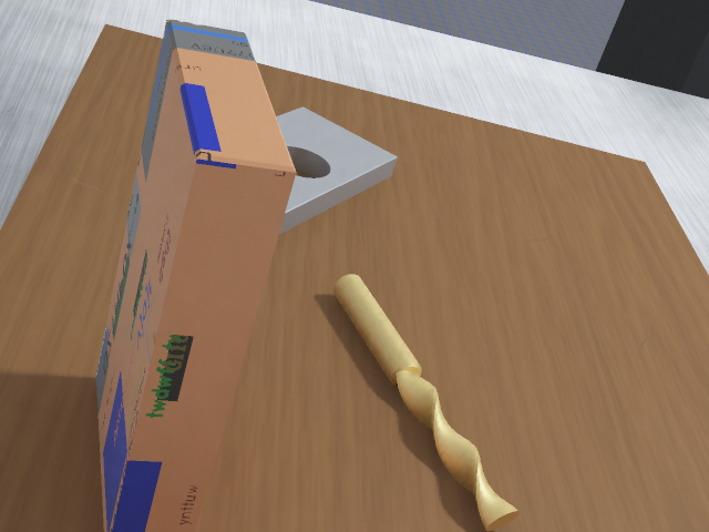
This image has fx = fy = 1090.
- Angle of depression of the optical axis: 30 deg
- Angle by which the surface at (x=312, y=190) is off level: 1 deg
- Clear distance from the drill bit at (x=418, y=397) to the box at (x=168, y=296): 0.076 m
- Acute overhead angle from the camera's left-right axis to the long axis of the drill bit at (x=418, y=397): 66 deg
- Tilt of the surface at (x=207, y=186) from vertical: 0 deg
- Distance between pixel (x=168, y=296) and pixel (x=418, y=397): 0.142 m
